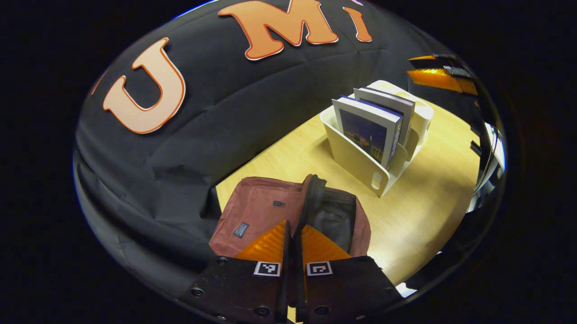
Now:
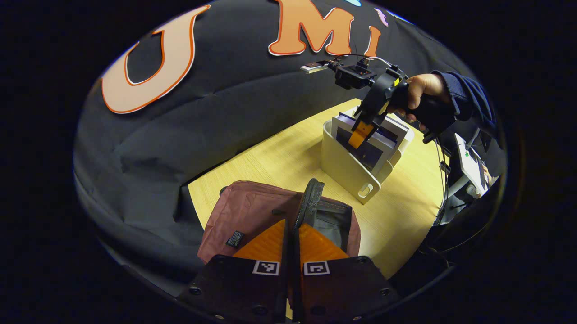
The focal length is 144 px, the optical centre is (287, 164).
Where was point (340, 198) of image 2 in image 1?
[352, 189]
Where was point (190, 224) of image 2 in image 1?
[213, 219]
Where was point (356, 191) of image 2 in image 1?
[369, 182]
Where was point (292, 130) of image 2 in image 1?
[307, 125]
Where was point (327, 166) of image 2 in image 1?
[337, 157]
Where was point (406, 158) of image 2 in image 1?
[433, 141]
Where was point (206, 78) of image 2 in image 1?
[203, 95]
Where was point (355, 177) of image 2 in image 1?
[364, 166]
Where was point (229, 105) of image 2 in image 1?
[232, 112]
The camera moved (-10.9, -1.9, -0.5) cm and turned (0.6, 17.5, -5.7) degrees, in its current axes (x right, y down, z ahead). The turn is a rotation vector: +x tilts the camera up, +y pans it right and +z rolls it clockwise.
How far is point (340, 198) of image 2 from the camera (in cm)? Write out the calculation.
Same point in image 1: (352, 189)
Lens distortion: too large to triangulate
Estimated depth ≈ 43.0 cm
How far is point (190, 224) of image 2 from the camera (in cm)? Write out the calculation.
Same point in image 1: (213, 219)
Lens distortion: too large to triangulate
Estimated depth ≈ 39.1 cm
